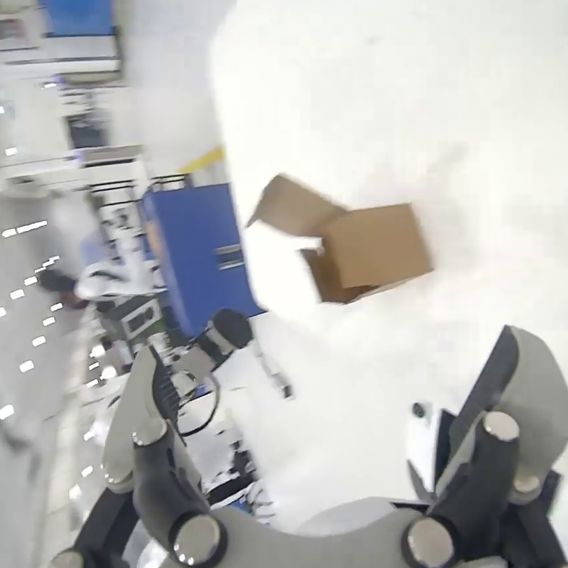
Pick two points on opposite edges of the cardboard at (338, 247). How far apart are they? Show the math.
Physical size ≈ 10.6 cm
Edges: (326, 301), (348, 209)
Apparent size = sqrt((348 - 326)^2 + (301 - 209)^2) = 95 px
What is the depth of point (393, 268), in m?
0.33
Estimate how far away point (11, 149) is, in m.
4.46
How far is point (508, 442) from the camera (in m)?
0.07
